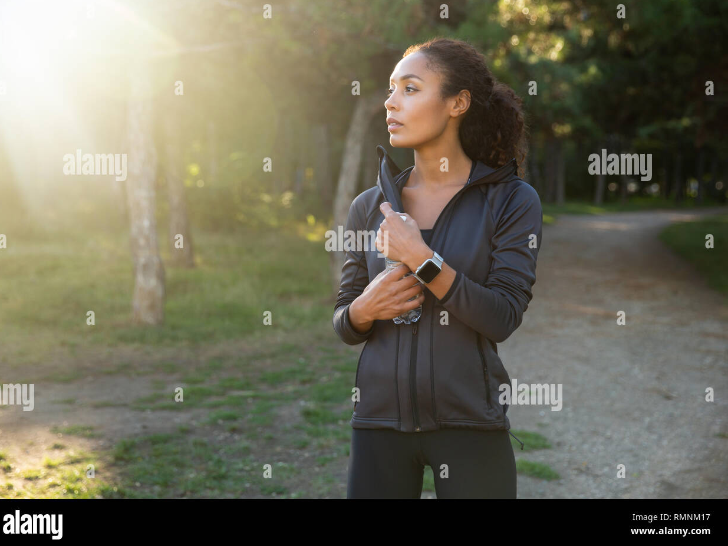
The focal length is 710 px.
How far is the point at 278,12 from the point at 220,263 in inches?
287

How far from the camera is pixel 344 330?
2.36 meters

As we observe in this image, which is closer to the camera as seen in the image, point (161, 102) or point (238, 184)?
point (161, 102)

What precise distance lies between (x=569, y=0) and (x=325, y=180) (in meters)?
15.5

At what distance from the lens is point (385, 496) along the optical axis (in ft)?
7.53

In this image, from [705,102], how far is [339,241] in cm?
950

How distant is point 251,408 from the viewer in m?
7.83

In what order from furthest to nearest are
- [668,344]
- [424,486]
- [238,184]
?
[238,184], [668,344], [424,486]

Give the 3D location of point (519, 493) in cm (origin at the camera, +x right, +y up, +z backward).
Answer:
(122, -173, -563)

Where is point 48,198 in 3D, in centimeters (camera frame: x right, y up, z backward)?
(-1135, 268, -2557)

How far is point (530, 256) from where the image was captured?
228cm

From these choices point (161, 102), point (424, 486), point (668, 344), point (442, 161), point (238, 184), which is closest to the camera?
point (442, 161)

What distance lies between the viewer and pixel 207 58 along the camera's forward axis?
47.4 feet

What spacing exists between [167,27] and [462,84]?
10.7m

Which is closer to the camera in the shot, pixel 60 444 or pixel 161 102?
pixel 60 444

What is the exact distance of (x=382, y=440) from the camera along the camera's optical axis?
2.31 metres

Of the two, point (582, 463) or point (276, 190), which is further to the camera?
point (276, 190)

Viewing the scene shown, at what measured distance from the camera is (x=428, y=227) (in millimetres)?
2418

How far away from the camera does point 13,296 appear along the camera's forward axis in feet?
43.1

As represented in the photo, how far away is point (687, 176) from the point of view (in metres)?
62.2

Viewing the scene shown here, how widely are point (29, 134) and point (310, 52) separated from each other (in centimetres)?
1738

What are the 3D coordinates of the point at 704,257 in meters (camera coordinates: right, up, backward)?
(9.93, 0.44, -20.93)

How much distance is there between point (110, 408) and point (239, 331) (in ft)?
13.4
